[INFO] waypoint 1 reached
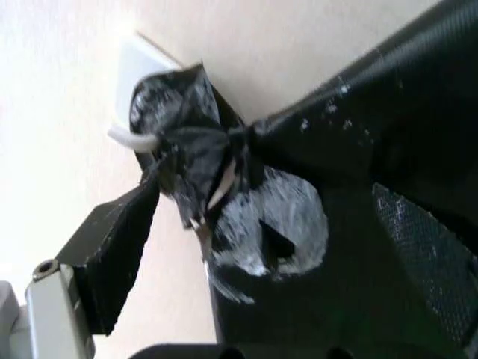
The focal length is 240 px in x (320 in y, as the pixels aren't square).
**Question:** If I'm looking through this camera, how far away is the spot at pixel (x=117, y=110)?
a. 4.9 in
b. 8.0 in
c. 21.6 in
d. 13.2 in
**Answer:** b

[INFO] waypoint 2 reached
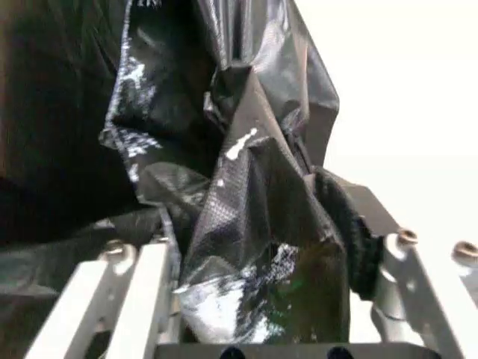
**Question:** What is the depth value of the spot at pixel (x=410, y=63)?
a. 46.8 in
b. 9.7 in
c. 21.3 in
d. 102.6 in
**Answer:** b

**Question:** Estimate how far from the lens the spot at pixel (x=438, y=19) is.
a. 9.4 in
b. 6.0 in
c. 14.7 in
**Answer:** a

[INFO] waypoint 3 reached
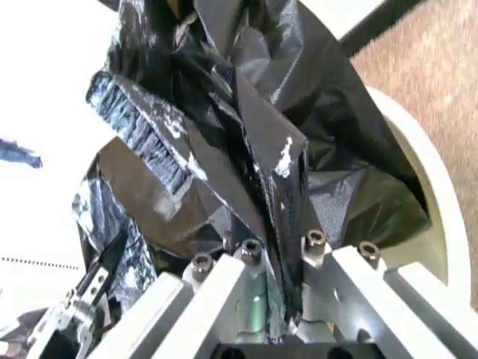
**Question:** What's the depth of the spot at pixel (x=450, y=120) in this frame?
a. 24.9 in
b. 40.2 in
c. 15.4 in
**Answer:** c

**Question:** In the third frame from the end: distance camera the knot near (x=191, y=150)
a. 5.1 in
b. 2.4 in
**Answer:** a

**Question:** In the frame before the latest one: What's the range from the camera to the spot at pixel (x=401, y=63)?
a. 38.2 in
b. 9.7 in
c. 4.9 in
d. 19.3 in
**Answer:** b

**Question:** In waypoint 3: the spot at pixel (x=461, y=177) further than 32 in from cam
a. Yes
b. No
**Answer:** b

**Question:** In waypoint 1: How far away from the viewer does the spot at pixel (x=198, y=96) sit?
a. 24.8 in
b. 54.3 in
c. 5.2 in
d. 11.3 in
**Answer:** c

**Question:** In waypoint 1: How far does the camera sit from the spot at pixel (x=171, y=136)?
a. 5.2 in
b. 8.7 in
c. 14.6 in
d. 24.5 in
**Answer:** a

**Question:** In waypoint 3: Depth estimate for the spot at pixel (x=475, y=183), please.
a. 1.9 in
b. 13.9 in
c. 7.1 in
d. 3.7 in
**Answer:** b

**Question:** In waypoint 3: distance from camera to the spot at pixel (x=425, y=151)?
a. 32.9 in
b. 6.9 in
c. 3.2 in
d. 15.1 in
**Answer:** b

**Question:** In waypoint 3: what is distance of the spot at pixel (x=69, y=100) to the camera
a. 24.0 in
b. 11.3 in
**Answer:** a

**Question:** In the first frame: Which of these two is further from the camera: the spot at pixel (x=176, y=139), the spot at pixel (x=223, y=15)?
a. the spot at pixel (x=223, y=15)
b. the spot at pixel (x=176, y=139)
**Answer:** a

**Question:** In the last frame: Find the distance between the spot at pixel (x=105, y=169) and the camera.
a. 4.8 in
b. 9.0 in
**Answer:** b

